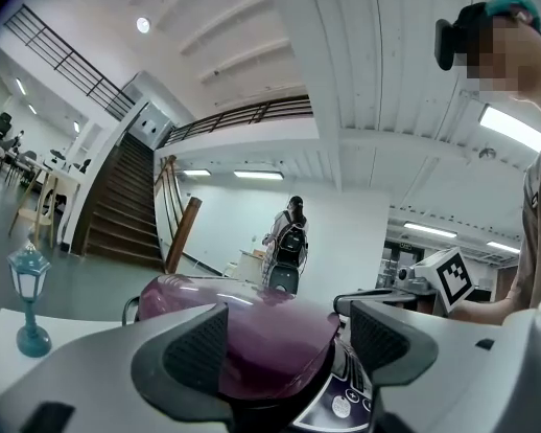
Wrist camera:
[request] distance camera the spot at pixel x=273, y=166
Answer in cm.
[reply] Roughly 330 cm.
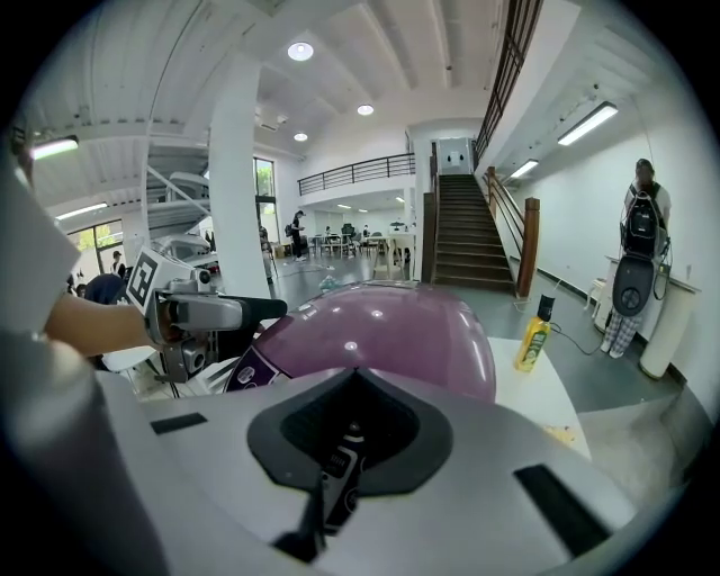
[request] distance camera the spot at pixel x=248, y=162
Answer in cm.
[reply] Roughly 87 cm.
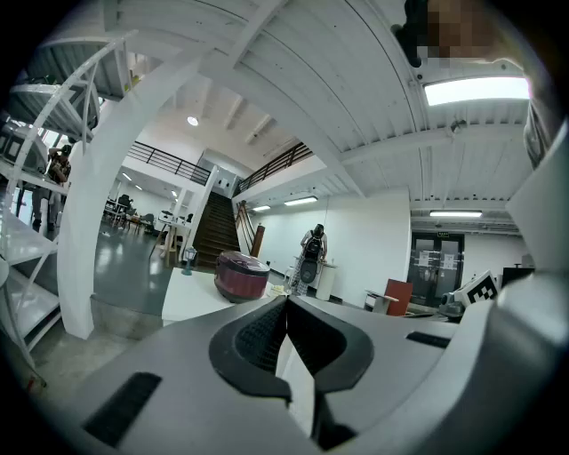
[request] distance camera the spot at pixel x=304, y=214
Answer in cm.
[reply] Roughly 410 cm.
